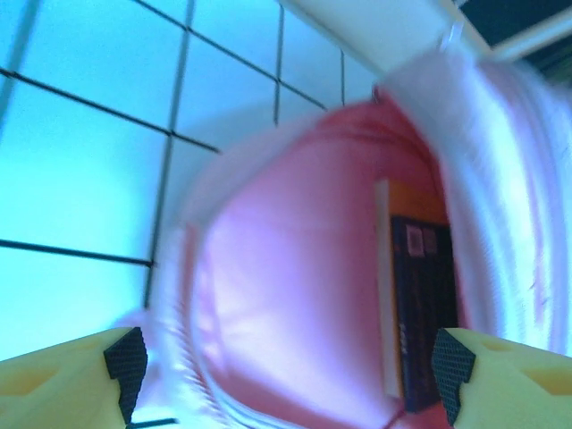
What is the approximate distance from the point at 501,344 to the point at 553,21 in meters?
0.54

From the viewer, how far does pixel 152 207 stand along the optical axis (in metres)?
0.25

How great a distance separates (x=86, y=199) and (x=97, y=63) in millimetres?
98

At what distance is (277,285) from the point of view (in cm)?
24.4

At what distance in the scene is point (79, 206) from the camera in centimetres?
21.9

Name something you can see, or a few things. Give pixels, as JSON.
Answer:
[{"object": "dark book", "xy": [422, 305]}]

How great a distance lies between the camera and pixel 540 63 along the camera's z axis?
1.682 ft

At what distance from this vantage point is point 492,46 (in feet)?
1.59

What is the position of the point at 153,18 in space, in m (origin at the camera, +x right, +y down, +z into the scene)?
(-0.104, -0.158, 0.279)

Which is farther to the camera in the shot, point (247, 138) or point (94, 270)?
point (247, 138)

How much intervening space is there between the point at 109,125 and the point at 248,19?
190mm

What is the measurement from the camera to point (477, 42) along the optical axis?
1.575 feet

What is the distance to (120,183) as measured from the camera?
0.781ft

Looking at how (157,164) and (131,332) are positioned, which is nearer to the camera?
(131,332)

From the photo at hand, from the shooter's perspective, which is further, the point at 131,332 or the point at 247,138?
the point at 247,138

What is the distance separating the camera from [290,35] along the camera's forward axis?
385 mm

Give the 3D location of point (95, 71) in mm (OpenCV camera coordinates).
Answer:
(-130, -100, 241)

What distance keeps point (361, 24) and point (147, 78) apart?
309mm
